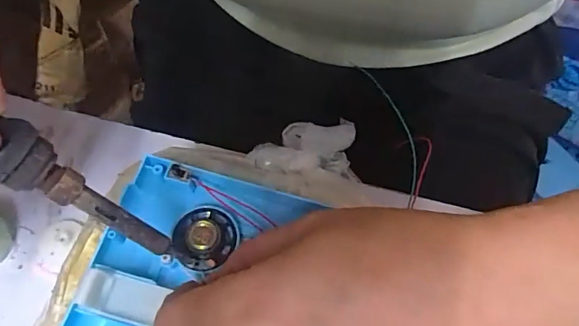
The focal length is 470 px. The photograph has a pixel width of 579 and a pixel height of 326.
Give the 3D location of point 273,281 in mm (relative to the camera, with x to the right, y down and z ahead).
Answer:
(-4, 33, 130)

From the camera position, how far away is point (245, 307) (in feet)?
0.42

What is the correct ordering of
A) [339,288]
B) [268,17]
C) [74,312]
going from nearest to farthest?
1. [339,288]
2. [74,312]
3. [268,17]

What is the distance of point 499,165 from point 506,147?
1.5 cm

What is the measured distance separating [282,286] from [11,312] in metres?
0.18

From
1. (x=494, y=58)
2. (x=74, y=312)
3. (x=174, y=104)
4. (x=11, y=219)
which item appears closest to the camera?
(x=74, y=312)

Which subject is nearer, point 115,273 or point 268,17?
point 115,273

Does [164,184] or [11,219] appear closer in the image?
[164,184]

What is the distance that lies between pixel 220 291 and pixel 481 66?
0.28 m

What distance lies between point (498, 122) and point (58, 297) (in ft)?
1.02

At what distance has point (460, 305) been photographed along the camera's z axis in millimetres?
129

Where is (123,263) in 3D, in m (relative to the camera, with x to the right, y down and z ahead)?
(-0.073, 0.044, 0.207)

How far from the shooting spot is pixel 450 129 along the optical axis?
34.4 centimetres

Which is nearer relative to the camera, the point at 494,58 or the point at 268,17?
the point at 268,17

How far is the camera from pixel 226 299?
13.4cm

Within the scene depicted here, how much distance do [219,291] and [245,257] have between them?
0.04 m

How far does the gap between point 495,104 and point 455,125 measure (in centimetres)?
3.6

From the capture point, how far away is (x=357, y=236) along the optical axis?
138 mm

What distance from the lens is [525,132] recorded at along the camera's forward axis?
36.1 cm

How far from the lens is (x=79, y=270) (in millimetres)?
201

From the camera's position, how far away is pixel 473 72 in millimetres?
339

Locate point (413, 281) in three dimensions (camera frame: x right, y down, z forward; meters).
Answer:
(0.035, 0.033, 0.130)

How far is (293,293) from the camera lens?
4.95 inches
